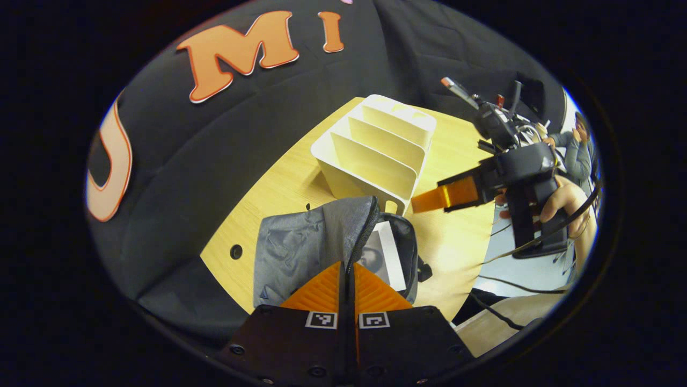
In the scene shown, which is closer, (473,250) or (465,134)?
(473,250)

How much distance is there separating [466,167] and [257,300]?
78.6 cm

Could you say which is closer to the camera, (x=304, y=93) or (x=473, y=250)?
(x=473, y=250)

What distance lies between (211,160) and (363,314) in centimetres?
51.6

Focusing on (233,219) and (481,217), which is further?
(233,219)

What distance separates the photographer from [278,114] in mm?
489

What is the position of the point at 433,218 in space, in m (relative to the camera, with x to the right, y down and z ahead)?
(0.245, 0.064, 0.411)

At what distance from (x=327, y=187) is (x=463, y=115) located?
113.3 cm

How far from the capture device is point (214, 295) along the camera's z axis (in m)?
0.39

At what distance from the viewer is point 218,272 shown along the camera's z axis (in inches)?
16.01

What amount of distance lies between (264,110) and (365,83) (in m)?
0.62

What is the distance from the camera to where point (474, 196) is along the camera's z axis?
0.521 ft

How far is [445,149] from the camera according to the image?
552 mm

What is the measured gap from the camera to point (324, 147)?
412 mm

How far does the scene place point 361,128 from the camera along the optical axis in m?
0.45

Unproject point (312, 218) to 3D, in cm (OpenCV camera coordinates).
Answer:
(-7.5, 6.0, 42.5)

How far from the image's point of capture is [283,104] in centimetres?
48.0
